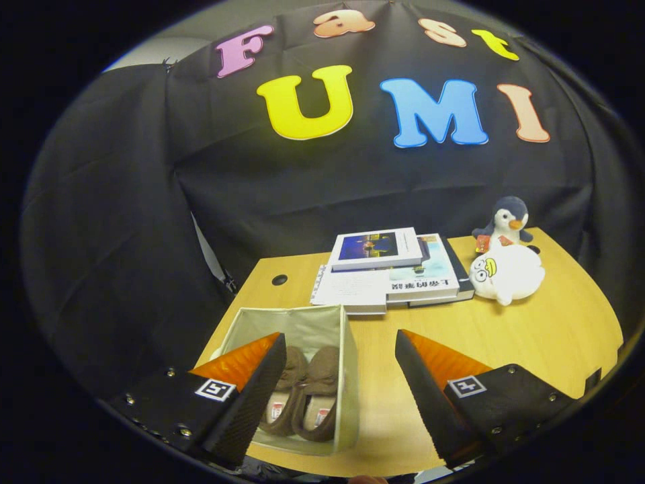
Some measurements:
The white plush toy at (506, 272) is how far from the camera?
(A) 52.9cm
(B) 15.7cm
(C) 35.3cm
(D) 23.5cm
C

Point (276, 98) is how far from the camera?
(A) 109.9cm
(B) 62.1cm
B

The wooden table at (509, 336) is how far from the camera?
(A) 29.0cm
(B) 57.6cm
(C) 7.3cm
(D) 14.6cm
A

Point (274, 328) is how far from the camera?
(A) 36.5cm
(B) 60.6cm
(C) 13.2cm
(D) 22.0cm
A

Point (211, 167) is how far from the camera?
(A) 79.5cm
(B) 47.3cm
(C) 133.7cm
A

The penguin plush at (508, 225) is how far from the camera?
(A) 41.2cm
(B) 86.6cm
A

